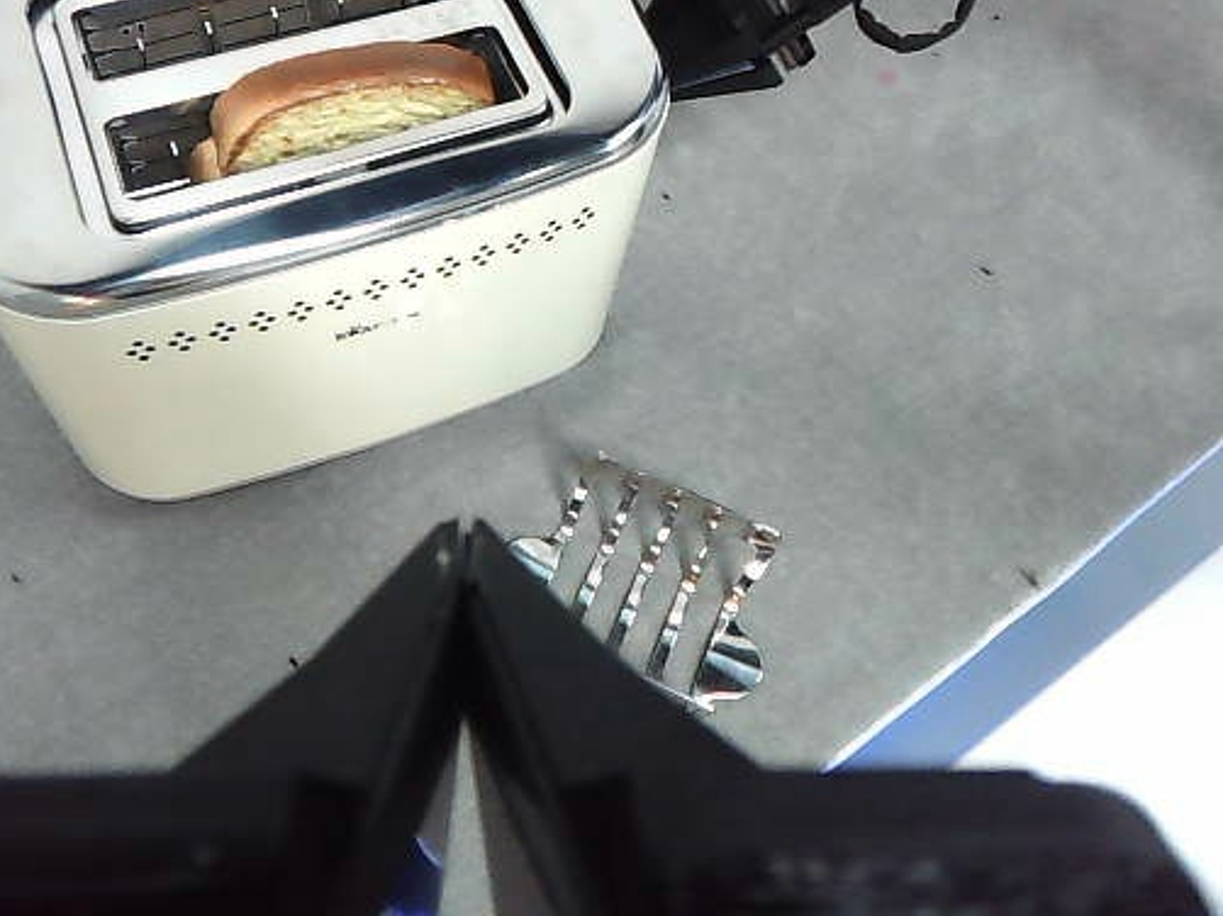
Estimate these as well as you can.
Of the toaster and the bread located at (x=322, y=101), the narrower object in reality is the bread.
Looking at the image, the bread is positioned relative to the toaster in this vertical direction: up.
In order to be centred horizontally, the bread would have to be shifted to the right.
